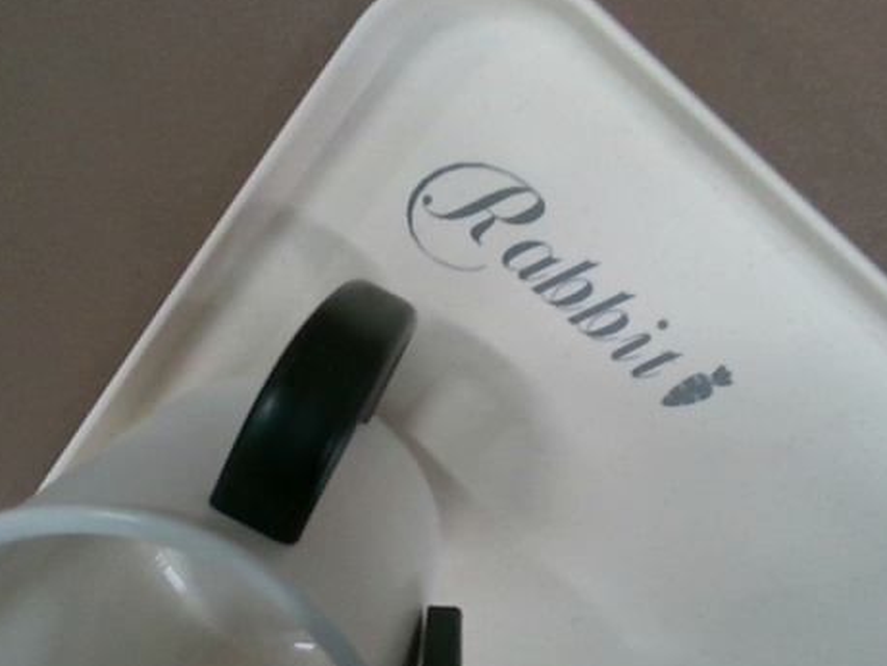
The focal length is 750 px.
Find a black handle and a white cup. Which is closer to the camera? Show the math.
Black handle: pixel (329, 376), depth ≈ 11.3 cm
White cup: pixel (108, 599), depth ≈ 17.8 cm
Comparison: 11.3 < 17.8
Closer: black handle
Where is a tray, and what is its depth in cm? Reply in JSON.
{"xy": [753, 520], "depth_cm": 18.9}
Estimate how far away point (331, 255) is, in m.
0.18
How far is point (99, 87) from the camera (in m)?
0.17
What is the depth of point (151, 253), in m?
0.19
